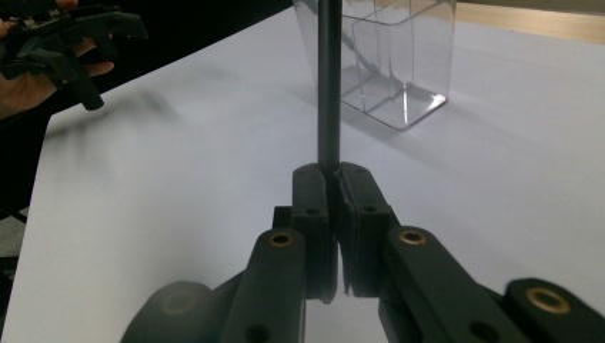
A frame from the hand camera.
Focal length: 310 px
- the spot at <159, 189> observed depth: 0.278 meters.
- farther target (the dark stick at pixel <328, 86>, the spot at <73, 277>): The spot at <73, 277>.
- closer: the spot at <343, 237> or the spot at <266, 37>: The spot at <343, 237>.
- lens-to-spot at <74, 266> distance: 0.236 meters.
